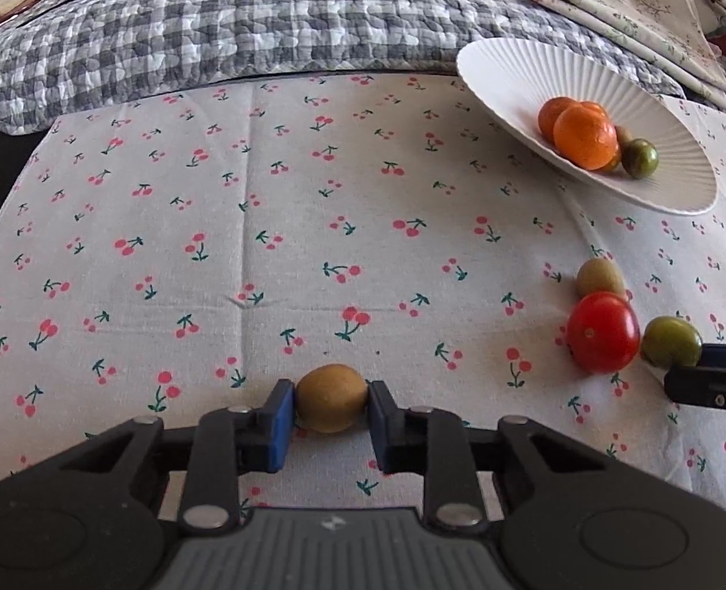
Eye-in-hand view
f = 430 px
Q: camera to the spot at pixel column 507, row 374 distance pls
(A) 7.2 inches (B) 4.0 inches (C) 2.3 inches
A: A
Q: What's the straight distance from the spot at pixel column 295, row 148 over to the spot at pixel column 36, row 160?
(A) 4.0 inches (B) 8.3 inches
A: B
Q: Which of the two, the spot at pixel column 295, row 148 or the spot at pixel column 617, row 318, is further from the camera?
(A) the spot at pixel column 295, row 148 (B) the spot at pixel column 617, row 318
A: A
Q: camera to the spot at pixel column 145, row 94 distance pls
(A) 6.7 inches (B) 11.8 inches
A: B
